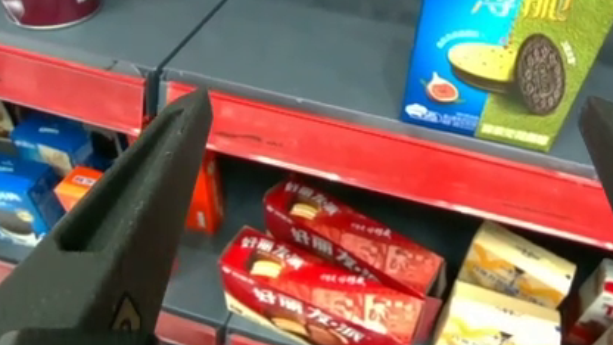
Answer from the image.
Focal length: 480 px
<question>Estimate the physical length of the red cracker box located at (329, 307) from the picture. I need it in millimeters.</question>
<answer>Roughly 224 millimeters.</answer>
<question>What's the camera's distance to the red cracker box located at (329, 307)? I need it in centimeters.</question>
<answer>Roughly 50.6 centimeters.</answer>
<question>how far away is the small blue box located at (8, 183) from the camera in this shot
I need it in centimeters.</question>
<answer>Roughly 59.9 centimeters.</answer>
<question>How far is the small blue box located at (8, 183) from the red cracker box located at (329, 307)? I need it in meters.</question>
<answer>Roughly 0.438 meters.</answer>
